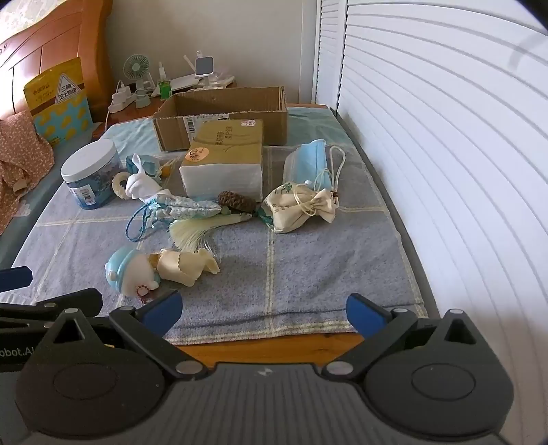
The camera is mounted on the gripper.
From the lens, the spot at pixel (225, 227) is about 0.288 m away.
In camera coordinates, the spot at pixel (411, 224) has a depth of 0.277 m.
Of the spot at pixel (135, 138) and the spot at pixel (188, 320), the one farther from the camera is the spot at pixel (135, 138).
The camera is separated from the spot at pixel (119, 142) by 0.465 m.
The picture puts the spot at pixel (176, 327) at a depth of 0.205 m.
